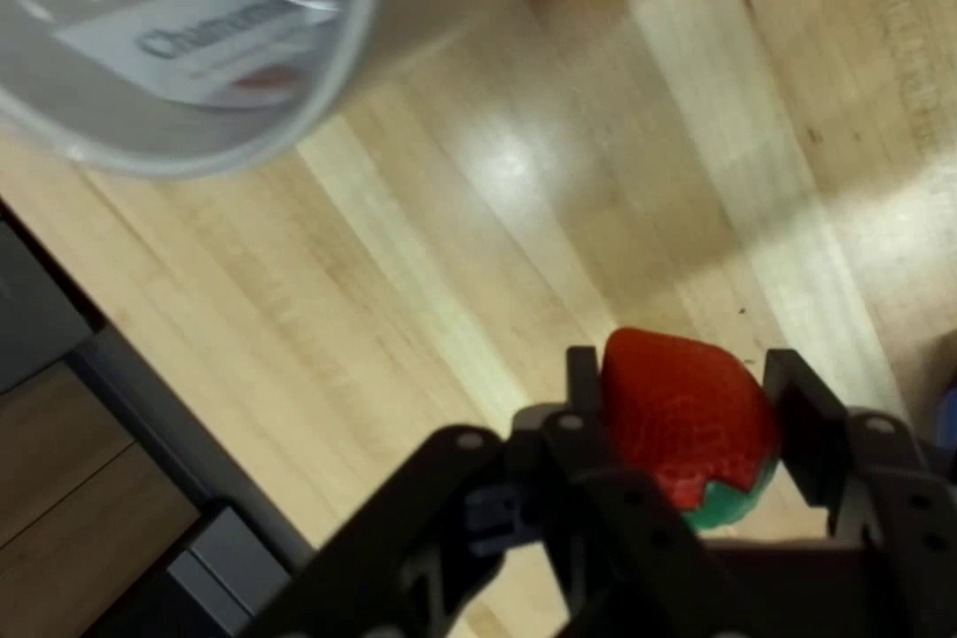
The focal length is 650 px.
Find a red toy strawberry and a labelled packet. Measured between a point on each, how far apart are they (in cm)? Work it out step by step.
Red toy strawberry: at (678, 416), depth ≈ 14.5 cm
Labelled packet: at (213, 53), depth ≈ 12.4 cm
Offset in the image plane ≈ 11.7 cm
Depth offset = 14.5 − 12.4 = 2.1 cm
Distance = √(offset in the image plane² + depth offset²) = √(11.7² + 2.1²) = 11.9 cm
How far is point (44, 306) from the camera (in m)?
2.041
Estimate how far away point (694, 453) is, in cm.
14.1
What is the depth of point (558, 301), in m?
0.239
